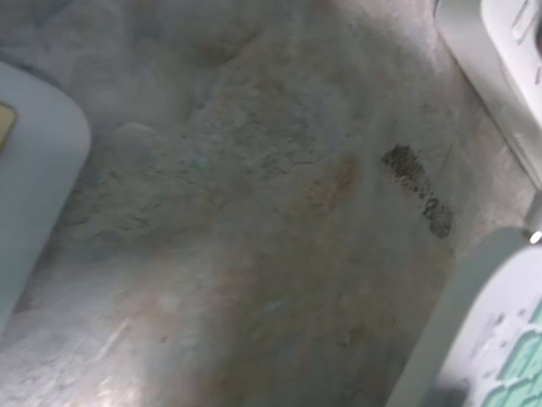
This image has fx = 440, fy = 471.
Quick sanity check: point (189,79) more than 7 centimetres out from the camera? (yes/no) yes
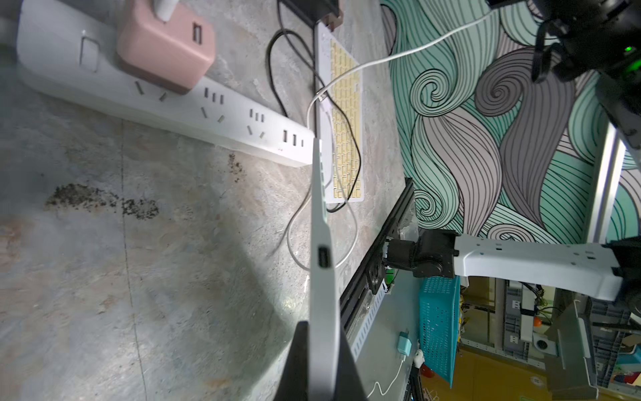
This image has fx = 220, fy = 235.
Quick sanity check: point (295,21) more than 60 centimetres out from the camera? (yes/no) no
